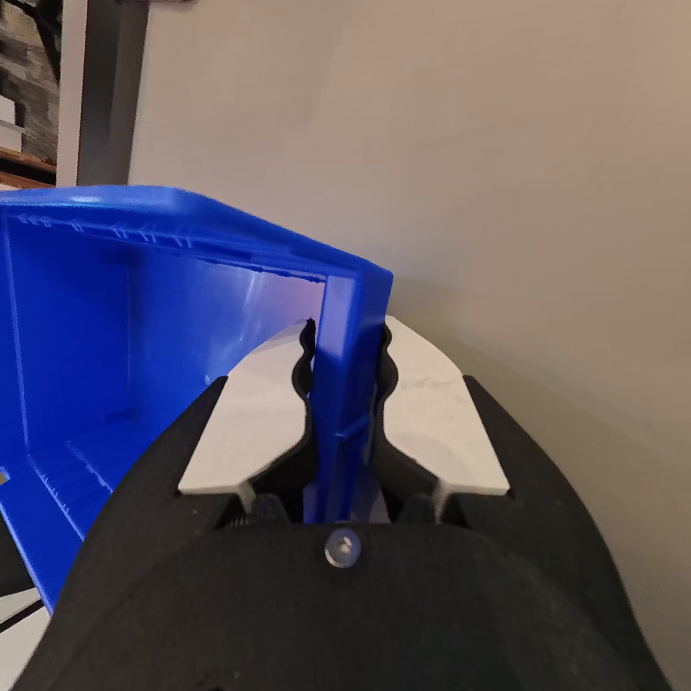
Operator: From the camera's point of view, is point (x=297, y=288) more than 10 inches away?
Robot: no
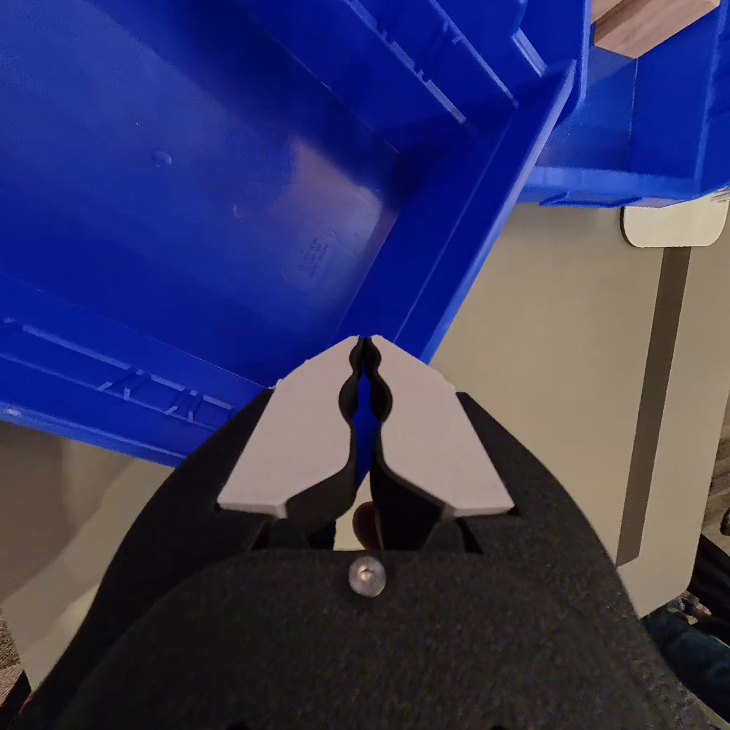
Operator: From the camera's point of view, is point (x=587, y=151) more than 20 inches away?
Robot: no
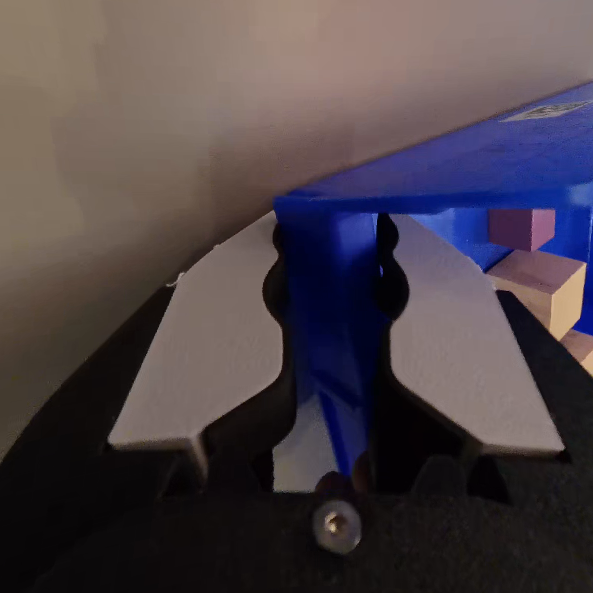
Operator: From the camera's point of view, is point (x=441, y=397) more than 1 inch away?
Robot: yes
